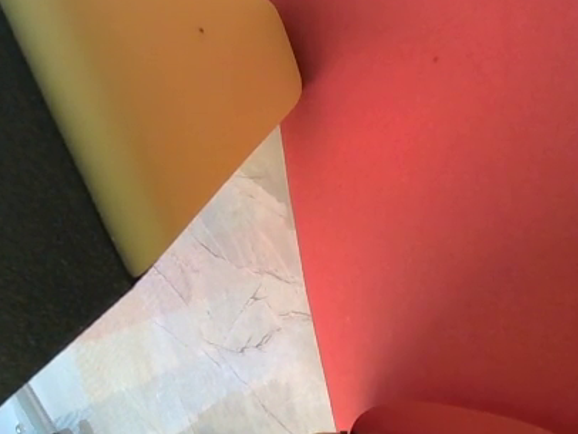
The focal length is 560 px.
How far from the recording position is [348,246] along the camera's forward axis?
0.09 m

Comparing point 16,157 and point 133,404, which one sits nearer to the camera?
point 16,157

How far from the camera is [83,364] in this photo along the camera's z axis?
0.910 ft

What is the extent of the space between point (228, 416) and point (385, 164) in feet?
0.31

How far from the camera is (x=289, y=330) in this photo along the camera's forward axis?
109 millimetres

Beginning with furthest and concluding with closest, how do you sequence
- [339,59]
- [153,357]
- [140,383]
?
[140,383]
[153,357]
[339,59]

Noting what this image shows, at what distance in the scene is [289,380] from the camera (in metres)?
0.11

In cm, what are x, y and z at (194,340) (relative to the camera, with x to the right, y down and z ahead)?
(-2.5, 3.3, 15.1)

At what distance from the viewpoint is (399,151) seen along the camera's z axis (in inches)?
2.92

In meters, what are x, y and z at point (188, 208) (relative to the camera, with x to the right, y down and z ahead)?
(-0.011, -0.001, 0.062)

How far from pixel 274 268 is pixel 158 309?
0.07m

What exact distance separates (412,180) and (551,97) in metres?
0.02

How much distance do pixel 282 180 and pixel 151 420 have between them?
143mm

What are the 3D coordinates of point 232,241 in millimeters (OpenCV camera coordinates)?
(-12, 5, 119)

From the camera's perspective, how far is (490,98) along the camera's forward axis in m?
0.06

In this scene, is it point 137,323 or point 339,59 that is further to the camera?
point 137,323

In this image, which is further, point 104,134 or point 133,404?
point 133,404

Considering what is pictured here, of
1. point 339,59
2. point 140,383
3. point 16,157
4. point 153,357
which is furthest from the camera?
point 140,383

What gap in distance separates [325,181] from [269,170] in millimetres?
15

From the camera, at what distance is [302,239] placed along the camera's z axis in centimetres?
9.8

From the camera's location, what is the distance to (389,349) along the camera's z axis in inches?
3.38

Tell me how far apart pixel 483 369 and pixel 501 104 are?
3.4 centimetres

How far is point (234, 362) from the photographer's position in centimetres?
13.4
